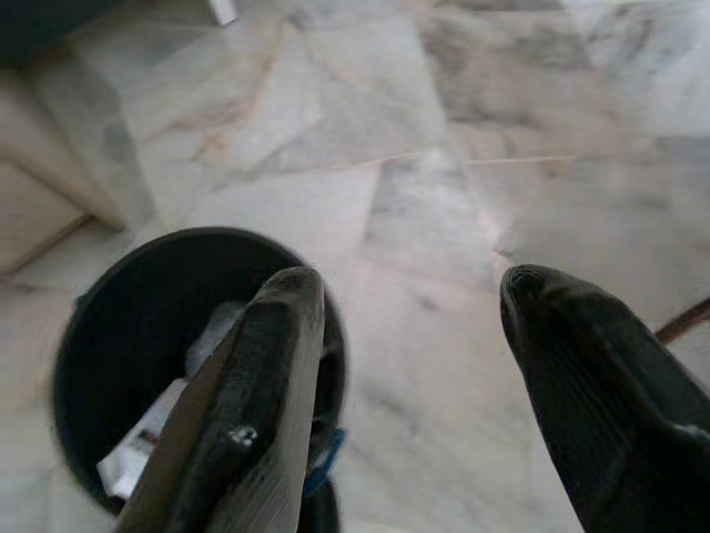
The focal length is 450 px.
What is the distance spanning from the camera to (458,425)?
666 millimetres

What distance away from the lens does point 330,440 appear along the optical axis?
1.353ft

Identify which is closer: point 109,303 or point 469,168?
point 109,303

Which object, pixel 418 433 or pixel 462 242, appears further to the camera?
pixel 462 242

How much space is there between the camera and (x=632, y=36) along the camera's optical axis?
2.870 ft

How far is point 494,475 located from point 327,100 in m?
0.69

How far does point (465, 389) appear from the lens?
2.235 ft

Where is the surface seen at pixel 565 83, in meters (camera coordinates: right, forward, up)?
(0.414, 0.852, 0.333)

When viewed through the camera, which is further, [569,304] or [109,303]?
[109,303]

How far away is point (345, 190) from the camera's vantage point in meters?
0.80

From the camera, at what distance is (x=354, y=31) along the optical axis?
89.2cm

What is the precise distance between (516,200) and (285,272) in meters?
0.78

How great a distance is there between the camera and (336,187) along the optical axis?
80.2cm

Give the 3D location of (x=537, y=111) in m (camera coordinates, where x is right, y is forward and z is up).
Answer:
(0.355, 0.839, 0.276)

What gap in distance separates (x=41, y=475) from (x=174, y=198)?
477 millimetres

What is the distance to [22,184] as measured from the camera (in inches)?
22.80

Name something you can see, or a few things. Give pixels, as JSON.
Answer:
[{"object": "bin", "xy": [144, 332]}]

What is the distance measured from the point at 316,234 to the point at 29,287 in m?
0.52
